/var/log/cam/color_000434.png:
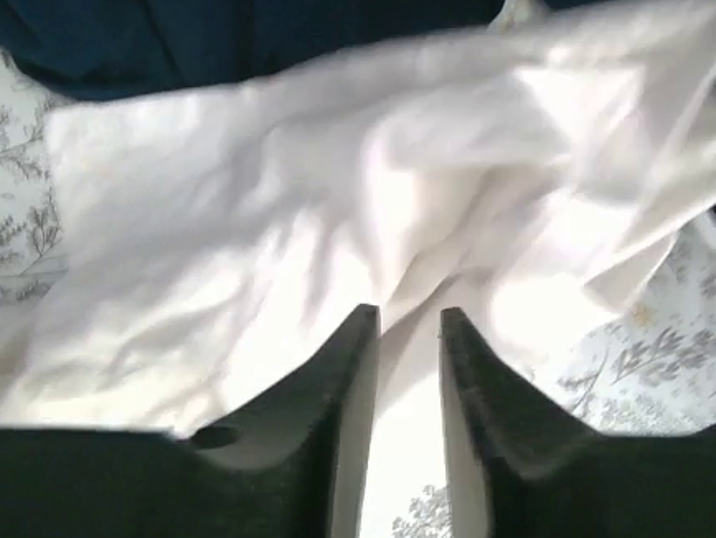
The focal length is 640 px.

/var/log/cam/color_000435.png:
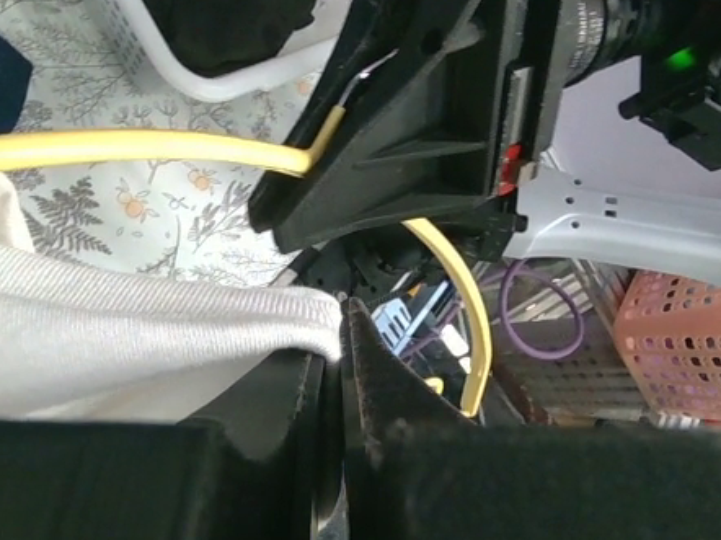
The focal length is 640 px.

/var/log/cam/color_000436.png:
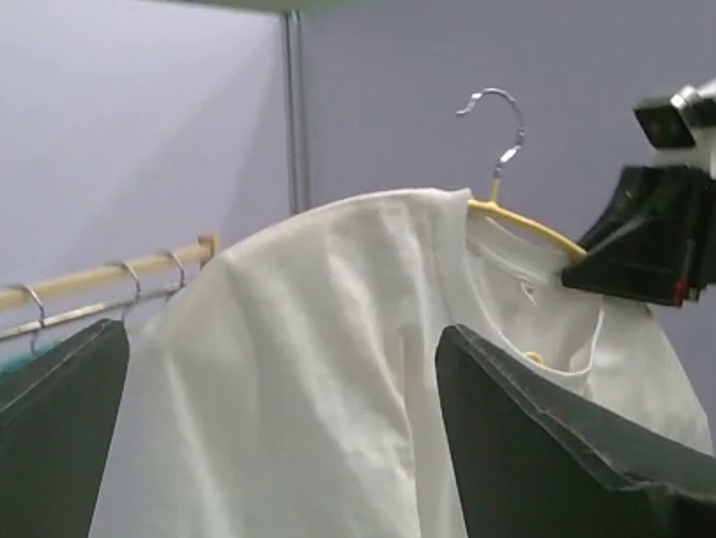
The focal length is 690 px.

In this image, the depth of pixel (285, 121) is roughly 1.22 m.
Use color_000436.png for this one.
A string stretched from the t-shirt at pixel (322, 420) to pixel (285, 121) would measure 0.91 m.
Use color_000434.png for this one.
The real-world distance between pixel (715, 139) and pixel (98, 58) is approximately 0.30 m.
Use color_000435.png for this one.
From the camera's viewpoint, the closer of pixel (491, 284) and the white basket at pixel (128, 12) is the white basket at pixel (128, 12).
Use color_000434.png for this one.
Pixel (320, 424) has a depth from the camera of 0.08 m.
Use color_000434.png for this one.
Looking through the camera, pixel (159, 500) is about 0.04 m away.
